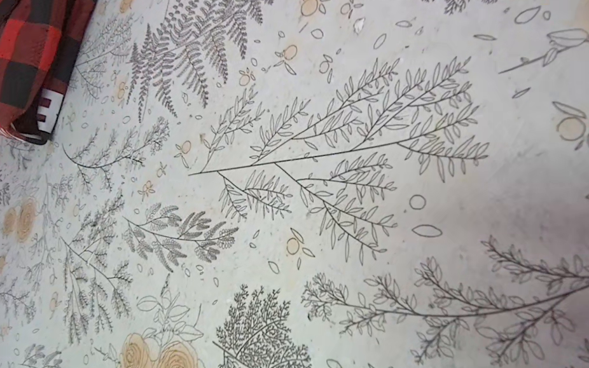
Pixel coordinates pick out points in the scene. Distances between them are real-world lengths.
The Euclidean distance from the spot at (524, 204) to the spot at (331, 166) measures 3.2 inches.
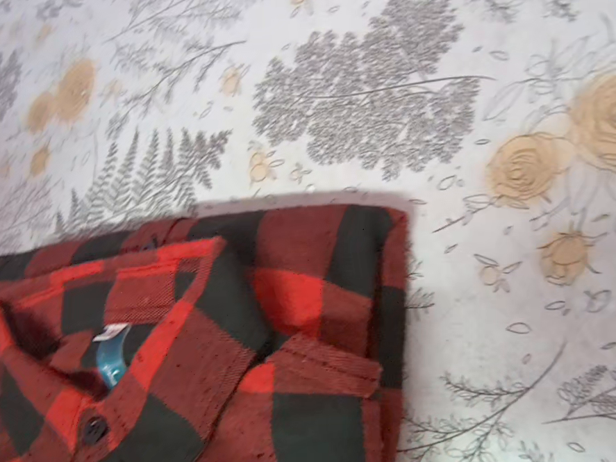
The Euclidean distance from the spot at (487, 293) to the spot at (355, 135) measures 4.0 inches.
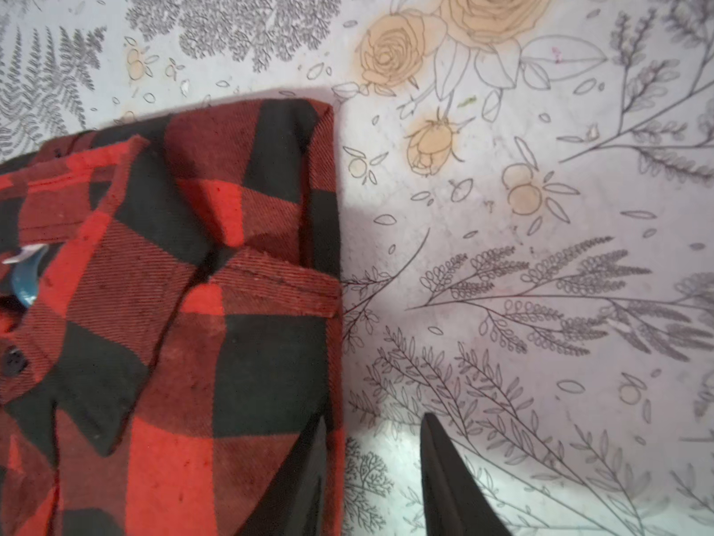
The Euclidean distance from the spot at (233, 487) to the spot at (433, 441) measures 2.5 inches.
